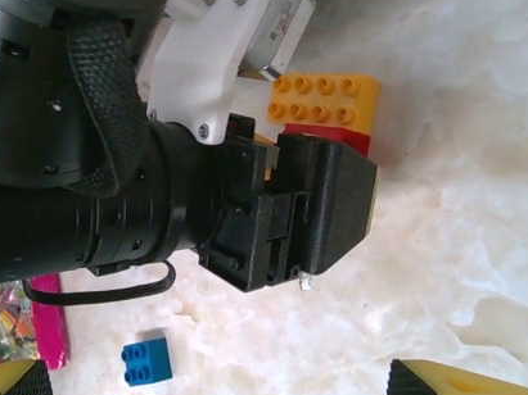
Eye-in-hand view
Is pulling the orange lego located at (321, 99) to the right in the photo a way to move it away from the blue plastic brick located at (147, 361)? yes
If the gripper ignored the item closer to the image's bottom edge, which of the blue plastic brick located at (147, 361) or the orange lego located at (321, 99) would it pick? the orange lego
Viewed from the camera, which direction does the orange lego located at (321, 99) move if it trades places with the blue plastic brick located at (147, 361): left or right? left
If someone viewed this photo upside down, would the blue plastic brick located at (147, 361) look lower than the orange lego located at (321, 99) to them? no
